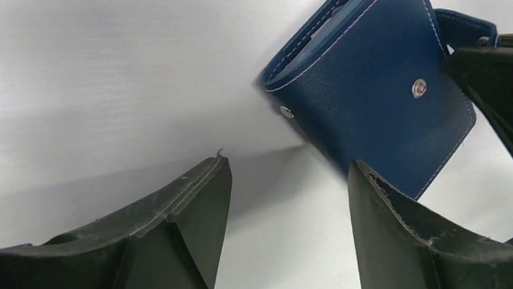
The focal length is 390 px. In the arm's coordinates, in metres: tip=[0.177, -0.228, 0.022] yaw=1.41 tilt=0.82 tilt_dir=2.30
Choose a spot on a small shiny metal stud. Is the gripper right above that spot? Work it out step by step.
Small shiny metal stud: pixel (419, 86)
Spot straight below the gripper: (265, 152)
Gap right in the picture ≈ 0.067 m
Gap up in the picture ≈ 0.024 m
Picture right, in the arm's axes = (cos(yaw), sin(yaw)) = (cos(1.41), sin(1.41)) = (0.160, 0.987)
Picture up, in the arm's axes = (-sin(yaw), cos(yaw)) = (-0.987, 0.160)
Move = gap right · picture right + gap up · picture up = 0.067 · (0.160, 0.987) + 0.024 · (-0.987, 0.160) = (-0.013, 0.070) m
New position = tip + move = (0.177, -0.228) + (-0.013, 0.070) = (0.164, -0.158) m
Distance to move = √((-0.013)² + 0.070²) = 0.071 m
Lined up (within 0.02 m)? 0.071 ≥ 0.02, so no
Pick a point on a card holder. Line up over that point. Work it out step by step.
Card holder: pixel (356, 79)
Spot straight below the gripper: (265, 152)
Gap right in the picture ≈ 0.032 m
Gap up in the picture ≈ 0.030 m
Picture right, in the arm's axes = (cos(yaw), sin(yaw)) = (cos(1.41), sin(1.41)) = (0.160, 0.987)
Picture up, in the arm's axes = (-sin(yaw), cos(yaw)) = (-0.987, 0.160)
Move = gap right · picture right + gap up · picture up = 0.032 · (0.160, 0.987) + 0.030 · (-0.987, 0.160) = (-0.024, 0.036) m
New position = tip + move = (0.177, -0.228) + (-0.024, 0.036) = (0.153, -0.192) m
Distance to move = √((-0.024)² + 0.036²) = 0.043 m
Lined up already (within 0.02 m)? 0.043 ≥ 0.02, so no
